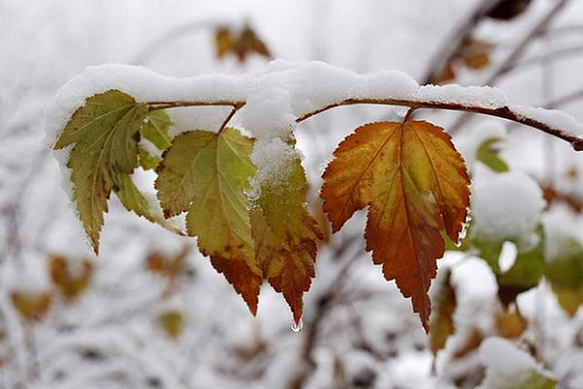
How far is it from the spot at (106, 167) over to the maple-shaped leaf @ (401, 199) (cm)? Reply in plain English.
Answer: The actual distance between the spot at (106, 167) and the maple-shaped leaf @ (401, 199) is close to 9.6 centimeters.
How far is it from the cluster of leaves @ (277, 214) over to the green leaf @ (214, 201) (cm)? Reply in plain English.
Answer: The actual distance between the cluster of leaves @ (277, 214) and the green leaf @ (214, 201) is close to 3.1 centimeters.
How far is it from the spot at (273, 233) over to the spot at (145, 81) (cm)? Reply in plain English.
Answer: The actual distance between the spot at (273, 233) and the spot at (145, 81) is close to 7.0 centimeters.
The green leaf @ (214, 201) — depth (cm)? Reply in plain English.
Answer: The distance between the lens and the green leaf @ (214, 201) is 26.7 centimeters.
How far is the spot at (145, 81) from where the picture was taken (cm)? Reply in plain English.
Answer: The camera sees the spot at (145, 81) at a depth of 27.2 centimeters.
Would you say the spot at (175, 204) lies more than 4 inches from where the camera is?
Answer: yes
